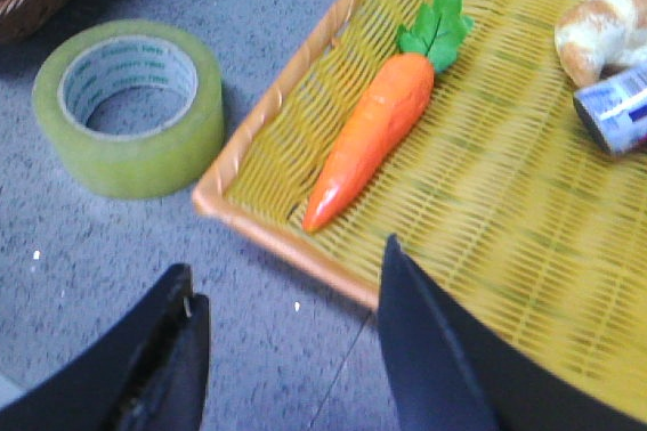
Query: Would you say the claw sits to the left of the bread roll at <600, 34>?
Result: yes
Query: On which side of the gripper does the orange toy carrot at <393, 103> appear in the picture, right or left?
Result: right
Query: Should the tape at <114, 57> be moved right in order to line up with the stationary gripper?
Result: yes
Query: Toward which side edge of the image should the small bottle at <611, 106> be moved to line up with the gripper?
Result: left
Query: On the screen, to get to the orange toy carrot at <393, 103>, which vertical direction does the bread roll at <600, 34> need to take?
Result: down
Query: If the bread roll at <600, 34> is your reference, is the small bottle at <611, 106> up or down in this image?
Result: down
